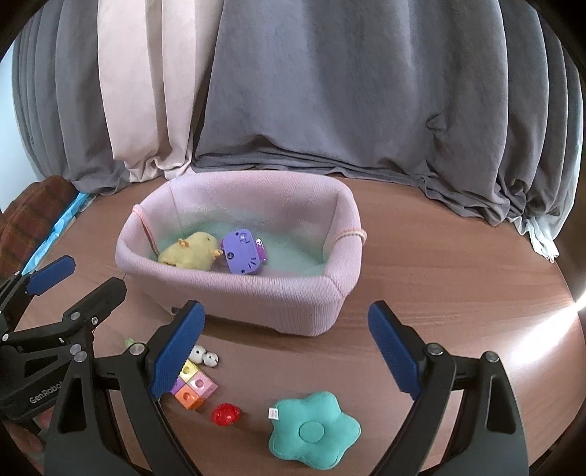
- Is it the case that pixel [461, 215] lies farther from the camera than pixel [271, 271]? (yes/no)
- yes
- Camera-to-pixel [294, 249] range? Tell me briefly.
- Roughly 0.270 m.
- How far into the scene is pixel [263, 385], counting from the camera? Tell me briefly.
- Around 0.184 m.
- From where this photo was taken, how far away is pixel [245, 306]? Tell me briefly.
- 0.165 m or so.
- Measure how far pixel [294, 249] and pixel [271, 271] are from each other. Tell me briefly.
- Approximately 0.038 m.
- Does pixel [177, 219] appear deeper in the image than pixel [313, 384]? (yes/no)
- yes
